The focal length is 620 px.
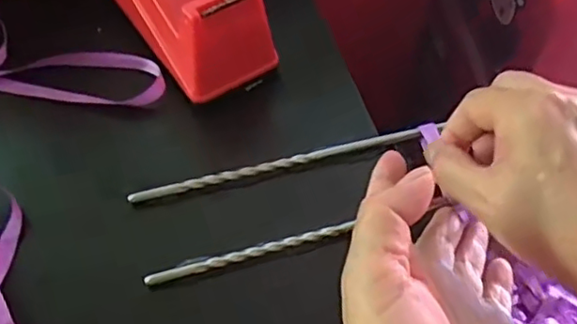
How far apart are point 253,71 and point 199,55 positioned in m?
0.042

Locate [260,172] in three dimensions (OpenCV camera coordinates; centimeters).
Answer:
(-1.6, 0.6, 34.8)

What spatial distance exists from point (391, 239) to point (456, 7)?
1.616 feet

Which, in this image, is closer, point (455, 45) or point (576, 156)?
point (576, 156)

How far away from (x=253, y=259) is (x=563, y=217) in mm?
150

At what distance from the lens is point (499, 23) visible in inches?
22.25

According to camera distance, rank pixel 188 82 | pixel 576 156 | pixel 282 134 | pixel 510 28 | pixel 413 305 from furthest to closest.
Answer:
pixel 510 28 > pixel 282 134 > pixel 188 82 > pixel 576 156 > pixel 413 305

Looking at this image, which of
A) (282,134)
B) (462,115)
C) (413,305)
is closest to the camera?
(413,305)

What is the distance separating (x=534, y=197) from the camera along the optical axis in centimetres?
26.0

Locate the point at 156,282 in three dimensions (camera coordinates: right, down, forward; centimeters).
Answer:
(-6.7, 6.1, 31.2)

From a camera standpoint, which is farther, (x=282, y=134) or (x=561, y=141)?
(x=282, y=134)

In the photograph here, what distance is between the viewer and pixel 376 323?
0.215 metres

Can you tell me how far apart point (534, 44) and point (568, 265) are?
1.007 feet

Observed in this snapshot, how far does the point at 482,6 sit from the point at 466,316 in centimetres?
41.5

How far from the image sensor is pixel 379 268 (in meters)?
0.223

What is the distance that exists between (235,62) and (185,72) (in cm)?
3.1

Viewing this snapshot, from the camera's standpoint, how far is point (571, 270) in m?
0.249

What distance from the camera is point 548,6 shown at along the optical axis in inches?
19.01

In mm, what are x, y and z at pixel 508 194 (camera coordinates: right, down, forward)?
(96, 14, 268)

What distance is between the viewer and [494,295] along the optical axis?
0.297 meters

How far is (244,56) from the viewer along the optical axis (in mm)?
364

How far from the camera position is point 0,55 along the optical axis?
414 millimetres
